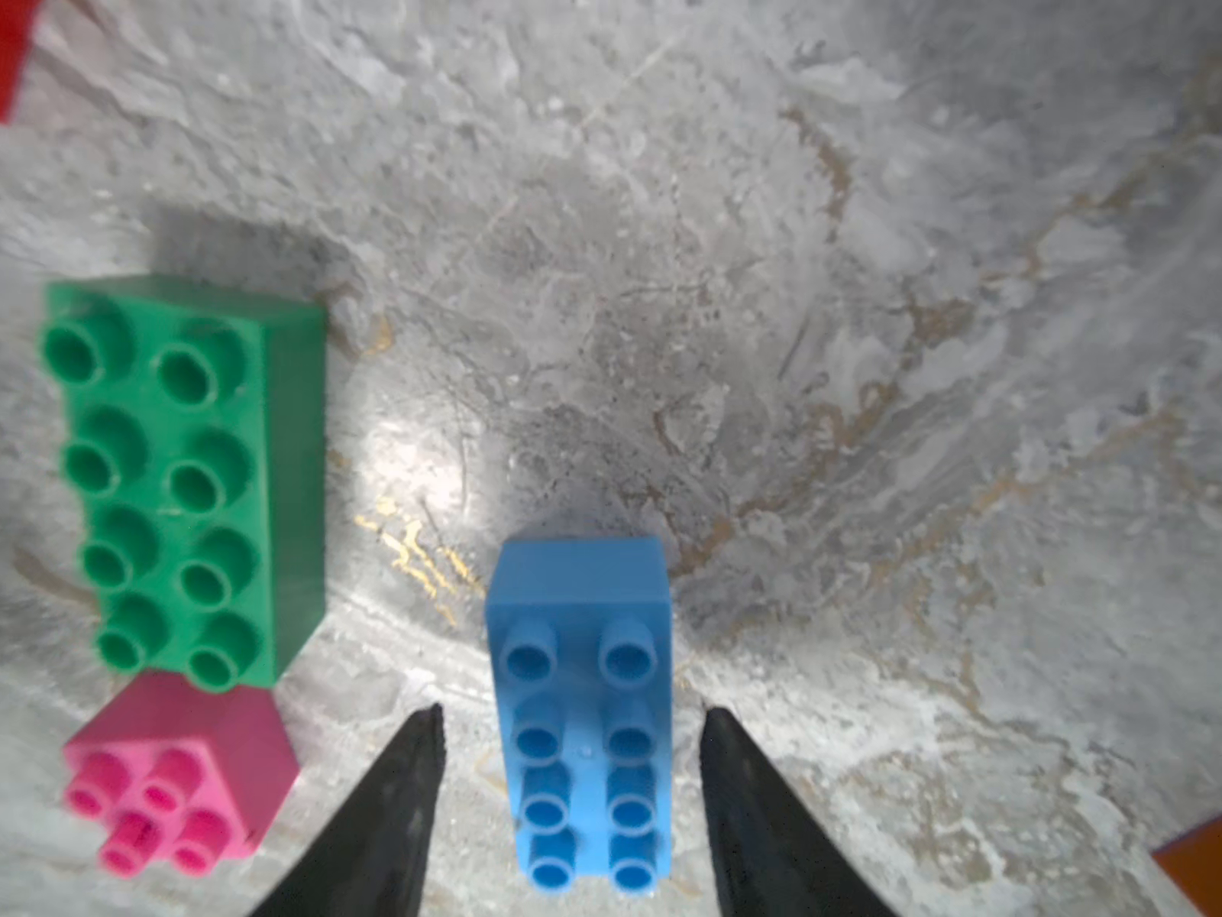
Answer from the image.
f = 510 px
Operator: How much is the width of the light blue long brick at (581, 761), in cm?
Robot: Looks like 2.9 centimeters.
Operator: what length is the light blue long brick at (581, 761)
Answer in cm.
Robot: About 6.0 centimeters, I think.
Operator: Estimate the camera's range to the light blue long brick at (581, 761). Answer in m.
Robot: The light blue long brick at (581, 761) sits about 0.091 meters away.
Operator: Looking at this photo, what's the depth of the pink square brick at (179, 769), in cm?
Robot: Close to 10.1 centimeters.
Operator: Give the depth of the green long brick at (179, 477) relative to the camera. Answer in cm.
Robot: The depth is 7.9 centimeters.
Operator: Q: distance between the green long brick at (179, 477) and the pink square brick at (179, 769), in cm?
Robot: Best guess: 6.2 centimeters.
